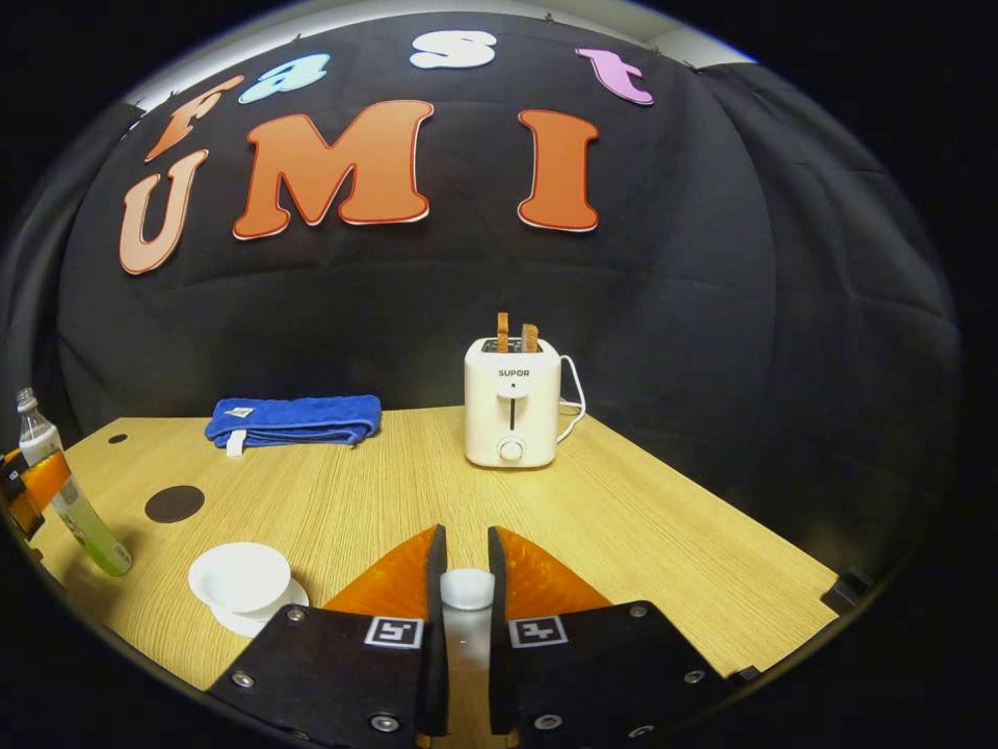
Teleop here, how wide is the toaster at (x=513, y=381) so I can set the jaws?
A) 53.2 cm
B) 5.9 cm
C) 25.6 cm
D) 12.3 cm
D
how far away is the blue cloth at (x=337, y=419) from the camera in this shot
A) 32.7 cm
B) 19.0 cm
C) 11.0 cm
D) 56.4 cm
D
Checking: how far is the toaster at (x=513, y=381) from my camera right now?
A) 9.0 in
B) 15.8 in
B
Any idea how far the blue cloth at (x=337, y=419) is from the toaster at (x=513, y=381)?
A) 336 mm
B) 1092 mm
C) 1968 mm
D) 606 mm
A
